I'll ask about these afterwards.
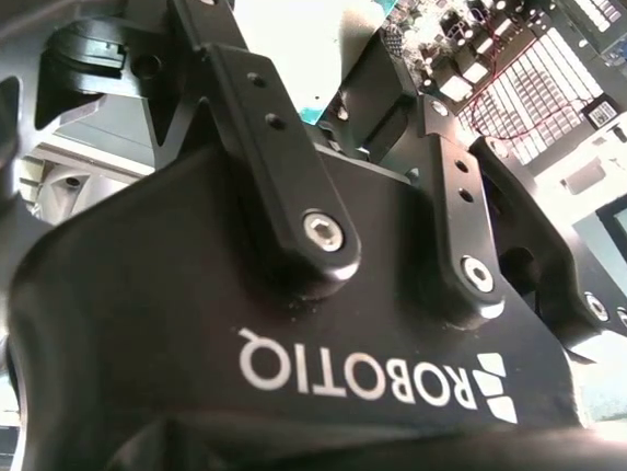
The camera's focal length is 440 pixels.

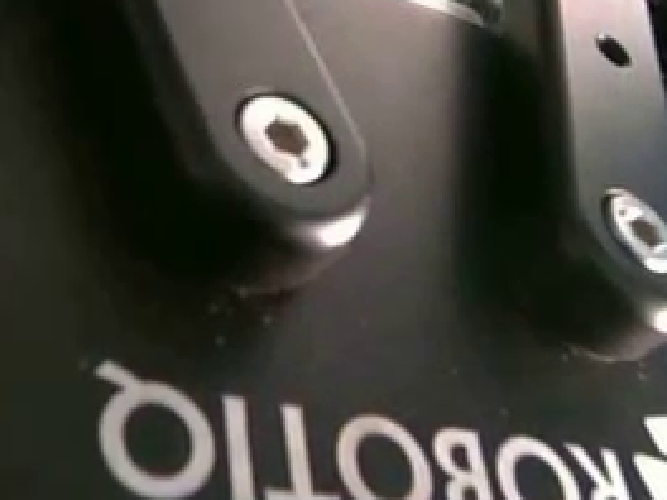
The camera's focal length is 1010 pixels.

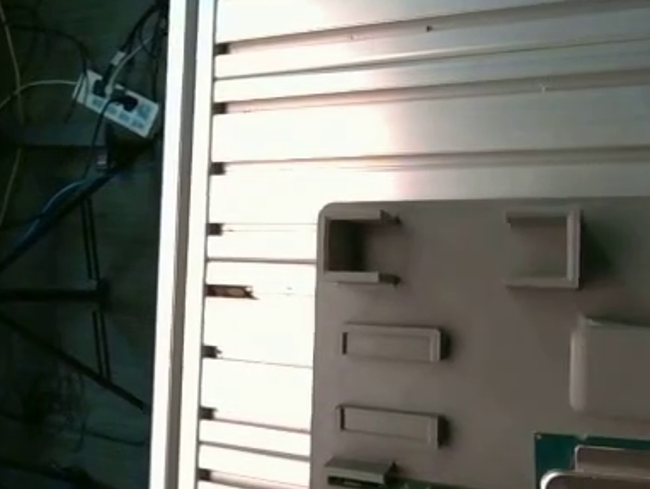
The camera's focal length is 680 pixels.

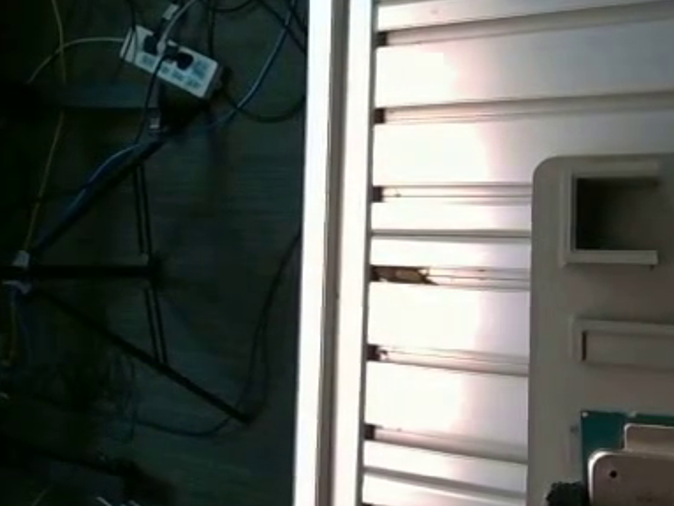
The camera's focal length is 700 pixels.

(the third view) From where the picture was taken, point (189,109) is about 41cm away.
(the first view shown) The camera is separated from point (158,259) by 7cm.
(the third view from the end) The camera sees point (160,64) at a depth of 7cm.
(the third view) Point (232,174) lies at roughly 40cm from the camera.
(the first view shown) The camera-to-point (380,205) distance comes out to 10cm.
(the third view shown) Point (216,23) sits 41cm from the camera.
